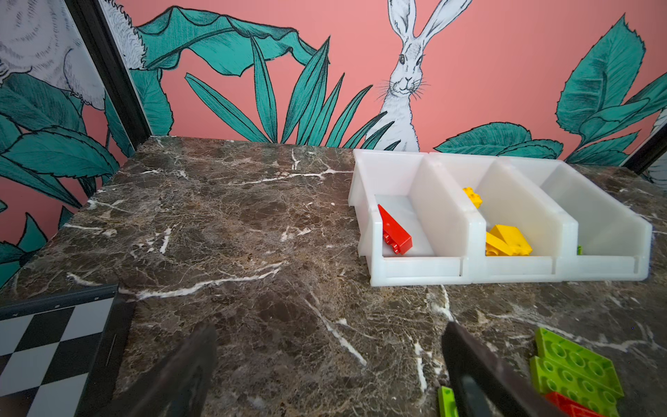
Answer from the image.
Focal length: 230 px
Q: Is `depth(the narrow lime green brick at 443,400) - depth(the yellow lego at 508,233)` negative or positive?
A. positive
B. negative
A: B
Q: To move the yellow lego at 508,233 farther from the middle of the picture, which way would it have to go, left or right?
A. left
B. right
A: B
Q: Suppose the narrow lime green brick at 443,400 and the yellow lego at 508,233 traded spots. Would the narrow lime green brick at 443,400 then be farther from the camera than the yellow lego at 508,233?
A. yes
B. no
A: A
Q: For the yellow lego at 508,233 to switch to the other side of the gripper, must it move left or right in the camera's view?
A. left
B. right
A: A
